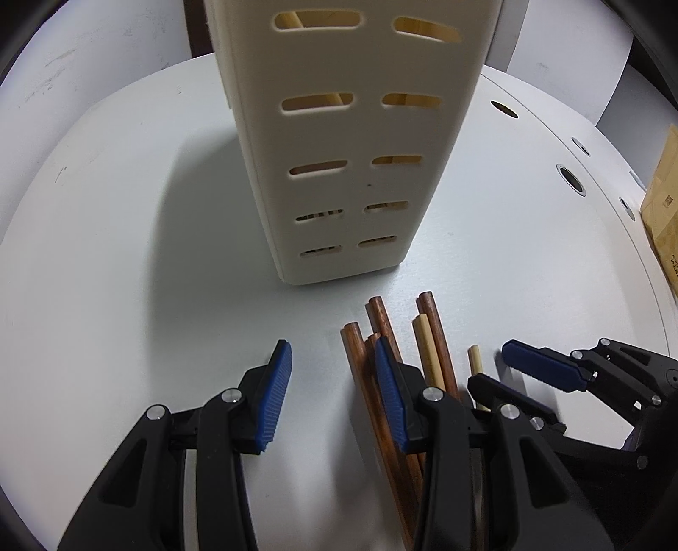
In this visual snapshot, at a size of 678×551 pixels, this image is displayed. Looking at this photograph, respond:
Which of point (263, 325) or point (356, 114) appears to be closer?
point (356, 114)

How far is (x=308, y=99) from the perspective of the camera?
5.5cm

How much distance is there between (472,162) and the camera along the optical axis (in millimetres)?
223

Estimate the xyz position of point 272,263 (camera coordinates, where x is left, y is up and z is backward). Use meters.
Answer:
(0.039, 0.013, -0.156)

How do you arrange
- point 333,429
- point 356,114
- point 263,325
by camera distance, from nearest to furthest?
point 356,114, point 333,429, point 263,325

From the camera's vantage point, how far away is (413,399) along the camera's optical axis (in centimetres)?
8.0

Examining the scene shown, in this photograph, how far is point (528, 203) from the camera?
8.08 inches

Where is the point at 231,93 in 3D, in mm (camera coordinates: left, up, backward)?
(27, 49, -50)

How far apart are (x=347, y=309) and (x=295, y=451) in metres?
0.082

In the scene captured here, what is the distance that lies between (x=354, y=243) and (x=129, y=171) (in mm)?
273

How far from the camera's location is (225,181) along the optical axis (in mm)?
189

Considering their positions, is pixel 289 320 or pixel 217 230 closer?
pixel 289 320

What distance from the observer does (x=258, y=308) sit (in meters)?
0.142

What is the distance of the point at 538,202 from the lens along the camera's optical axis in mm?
209

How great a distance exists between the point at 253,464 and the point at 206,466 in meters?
0.075

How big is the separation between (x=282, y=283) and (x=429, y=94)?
0.403 feet

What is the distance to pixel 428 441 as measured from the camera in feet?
0.219
